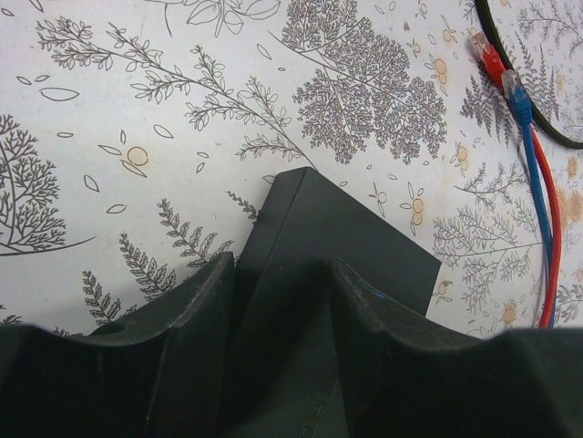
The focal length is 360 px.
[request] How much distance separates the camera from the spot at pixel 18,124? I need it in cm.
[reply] 11.6 cm, roughly.
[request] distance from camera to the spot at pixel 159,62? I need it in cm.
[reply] Somewhere near 14.0 cm.
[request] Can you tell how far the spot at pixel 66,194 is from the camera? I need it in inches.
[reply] About 4.8 in.
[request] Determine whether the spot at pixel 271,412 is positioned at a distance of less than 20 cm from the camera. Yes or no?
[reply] Yes
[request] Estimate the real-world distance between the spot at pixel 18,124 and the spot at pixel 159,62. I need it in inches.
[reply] They're about 2.2 in apart.
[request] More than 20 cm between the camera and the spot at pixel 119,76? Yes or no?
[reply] No
